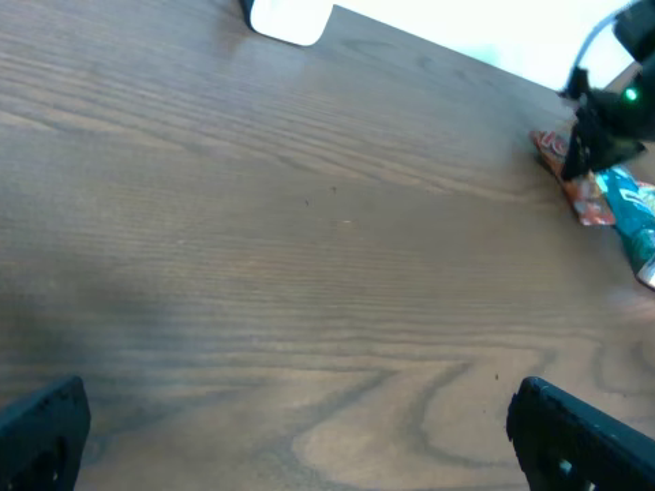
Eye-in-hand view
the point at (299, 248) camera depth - 329 mm
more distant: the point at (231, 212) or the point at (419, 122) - the point at (419, 122)
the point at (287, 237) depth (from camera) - 329 mm
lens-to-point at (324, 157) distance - 408 mm
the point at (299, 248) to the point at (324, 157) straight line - 116 mm
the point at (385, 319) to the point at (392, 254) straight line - 67 mm
